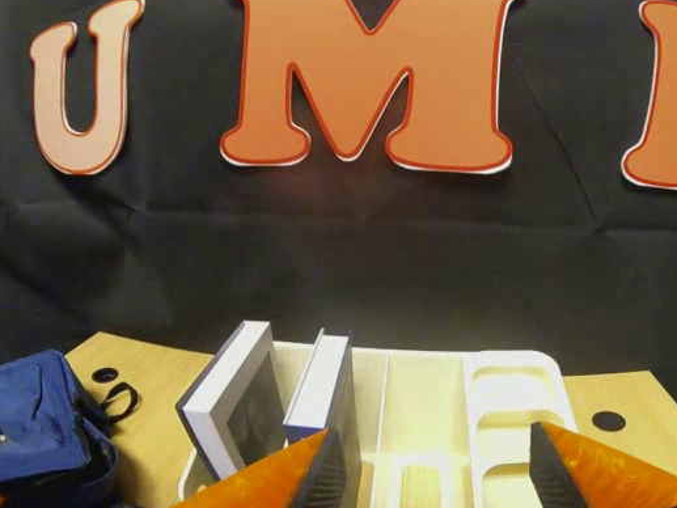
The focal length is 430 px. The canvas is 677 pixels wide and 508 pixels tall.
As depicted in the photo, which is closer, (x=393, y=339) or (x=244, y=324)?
(x=244, y=324)

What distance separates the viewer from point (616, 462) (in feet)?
0.30

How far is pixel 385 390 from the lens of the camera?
44.3cm

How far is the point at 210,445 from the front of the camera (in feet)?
0.91

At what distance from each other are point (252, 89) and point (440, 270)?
34.7cm

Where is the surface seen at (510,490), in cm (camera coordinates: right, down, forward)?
(12.7, 22.1, 26.6)

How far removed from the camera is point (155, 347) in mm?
752

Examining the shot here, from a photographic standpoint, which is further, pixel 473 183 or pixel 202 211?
pixel 202 211

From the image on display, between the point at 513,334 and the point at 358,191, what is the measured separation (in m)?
0.31

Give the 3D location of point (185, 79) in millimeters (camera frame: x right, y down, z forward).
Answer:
(-208, -247, 468)

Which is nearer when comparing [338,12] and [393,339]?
[338,12]

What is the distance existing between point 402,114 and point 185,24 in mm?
320

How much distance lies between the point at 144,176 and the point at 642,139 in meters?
0.66

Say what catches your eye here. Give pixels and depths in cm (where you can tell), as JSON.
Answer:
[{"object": "bookshelf", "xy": [510, 413], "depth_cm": 33.2}, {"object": "schoolbag", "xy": [30, 432]}, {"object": "books", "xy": [235, 399], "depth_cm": 31.0}]

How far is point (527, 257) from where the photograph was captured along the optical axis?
48.2 centimetres

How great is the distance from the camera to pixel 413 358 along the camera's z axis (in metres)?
0.42

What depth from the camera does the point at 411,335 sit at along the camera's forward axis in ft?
1.89

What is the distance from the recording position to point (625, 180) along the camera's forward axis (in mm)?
406
